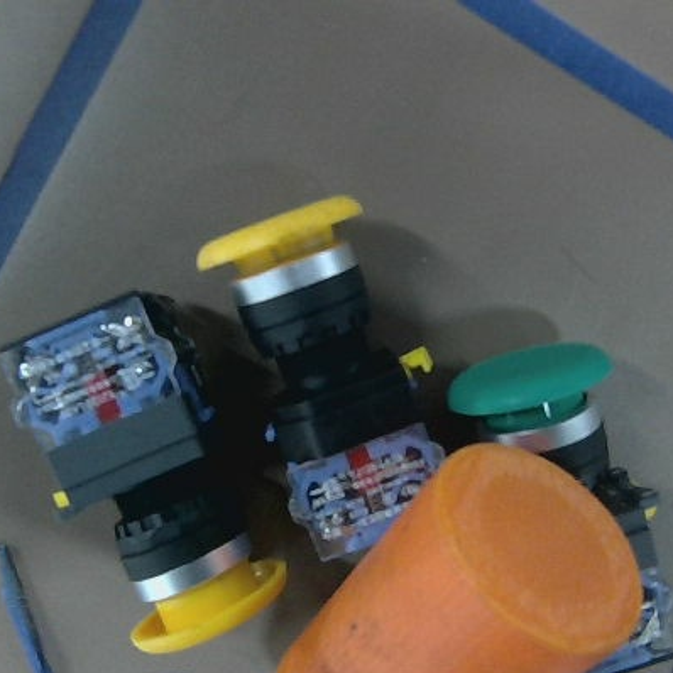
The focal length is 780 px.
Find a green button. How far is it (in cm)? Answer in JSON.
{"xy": [533, 388], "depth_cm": 17.2}
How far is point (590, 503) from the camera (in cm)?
15.5
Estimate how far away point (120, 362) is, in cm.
17.0
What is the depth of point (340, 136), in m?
0.194
